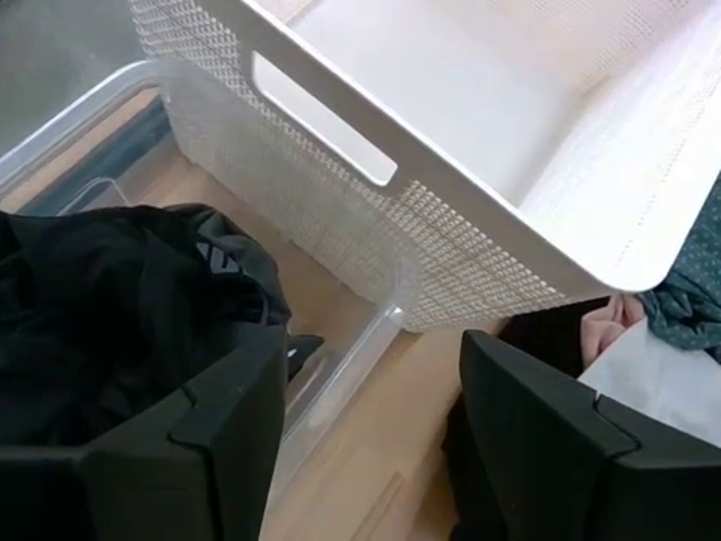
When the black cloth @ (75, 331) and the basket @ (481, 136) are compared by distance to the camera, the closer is the black cloth.
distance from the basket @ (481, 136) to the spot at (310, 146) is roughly 11 inches
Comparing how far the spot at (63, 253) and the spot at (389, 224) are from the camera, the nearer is the spot at (63, 253).
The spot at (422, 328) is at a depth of 14 inches.
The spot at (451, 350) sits 16 inches from the camera.
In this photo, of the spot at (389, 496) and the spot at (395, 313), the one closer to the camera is the spot at (395, 313).
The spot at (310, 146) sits 10 inches from the camera.
